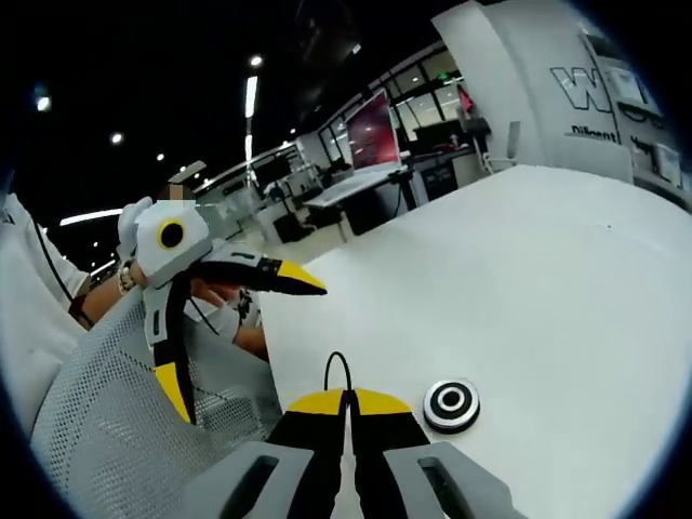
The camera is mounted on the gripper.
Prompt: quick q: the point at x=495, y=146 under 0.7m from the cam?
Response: No

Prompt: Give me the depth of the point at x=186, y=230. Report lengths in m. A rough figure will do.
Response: Approximately 0.16m

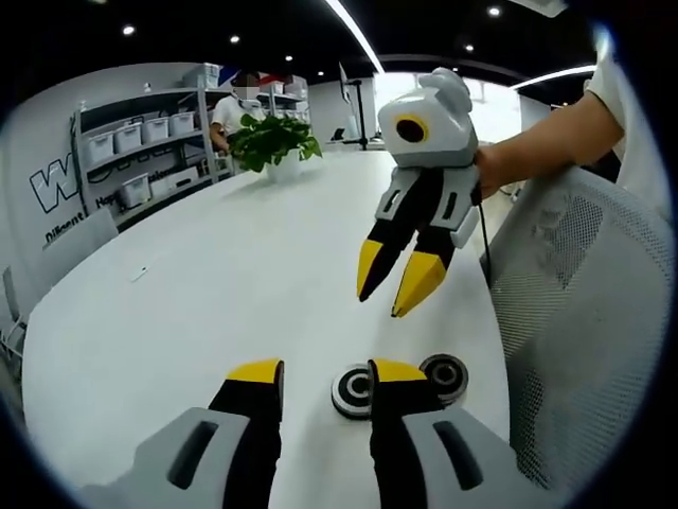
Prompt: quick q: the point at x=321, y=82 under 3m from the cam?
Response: No

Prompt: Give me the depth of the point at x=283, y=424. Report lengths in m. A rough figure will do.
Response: Approximately 0.13m

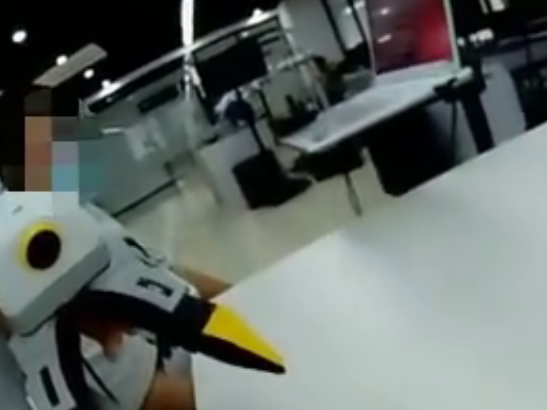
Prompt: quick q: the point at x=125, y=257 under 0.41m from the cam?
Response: Yes

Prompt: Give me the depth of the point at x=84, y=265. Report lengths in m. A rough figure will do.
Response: Approximately 0.22m

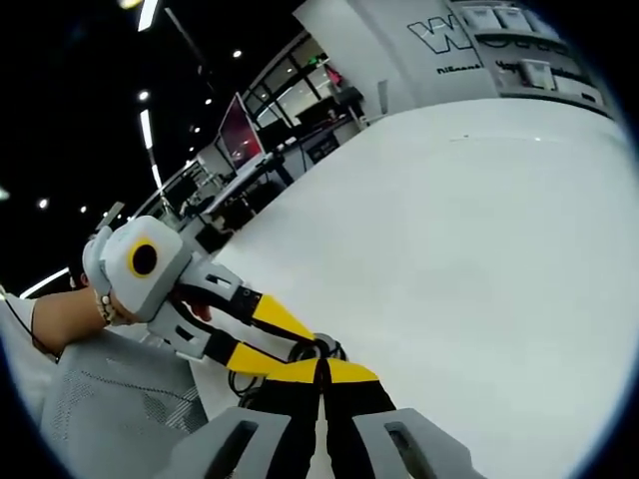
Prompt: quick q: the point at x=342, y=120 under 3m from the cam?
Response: Yes

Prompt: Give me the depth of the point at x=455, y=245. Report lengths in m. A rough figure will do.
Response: Approximately 0.16m

